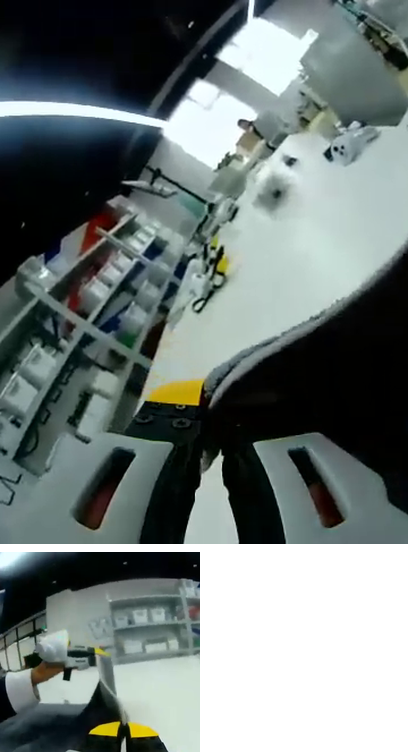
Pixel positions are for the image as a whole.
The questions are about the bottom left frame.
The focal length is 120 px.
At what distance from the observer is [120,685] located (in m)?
0.58

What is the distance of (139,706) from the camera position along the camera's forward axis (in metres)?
0.34

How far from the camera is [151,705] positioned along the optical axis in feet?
1.09

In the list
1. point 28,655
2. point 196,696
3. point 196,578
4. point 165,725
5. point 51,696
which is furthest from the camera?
point 28,655

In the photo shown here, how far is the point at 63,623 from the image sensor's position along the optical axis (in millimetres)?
3032

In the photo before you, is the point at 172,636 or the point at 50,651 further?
the point at 172,636

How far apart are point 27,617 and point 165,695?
4.79m

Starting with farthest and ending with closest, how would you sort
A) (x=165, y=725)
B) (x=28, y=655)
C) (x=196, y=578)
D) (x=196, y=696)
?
1. (x=28, y=655)
2. (x=196, y=578)
3. (x=196, y=696)
4. (x=165, y=725)

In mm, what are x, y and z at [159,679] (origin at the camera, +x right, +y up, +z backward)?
(298, -134, -554)

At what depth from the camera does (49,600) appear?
3.03 m

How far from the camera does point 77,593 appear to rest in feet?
9.74

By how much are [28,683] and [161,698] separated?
41.9cm

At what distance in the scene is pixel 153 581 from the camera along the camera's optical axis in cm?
262.9

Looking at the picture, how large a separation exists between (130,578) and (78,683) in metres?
3.02

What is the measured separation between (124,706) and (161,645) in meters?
2.28

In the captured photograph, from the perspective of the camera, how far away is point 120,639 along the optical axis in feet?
9.29

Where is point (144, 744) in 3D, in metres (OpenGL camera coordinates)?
(0.027, -0.061, -0.060)

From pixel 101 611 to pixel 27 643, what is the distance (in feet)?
9.87

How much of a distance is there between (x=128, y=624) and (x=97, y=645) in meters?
0.97

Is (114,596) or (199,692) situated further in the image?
(114,596)

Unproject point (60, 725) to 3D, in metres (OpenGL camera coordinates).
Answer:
(-0.127, -0.211, -0.305)

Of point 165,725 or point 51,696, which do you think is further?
point 51,696

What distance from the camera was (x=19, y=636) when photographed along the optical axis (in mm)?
4050
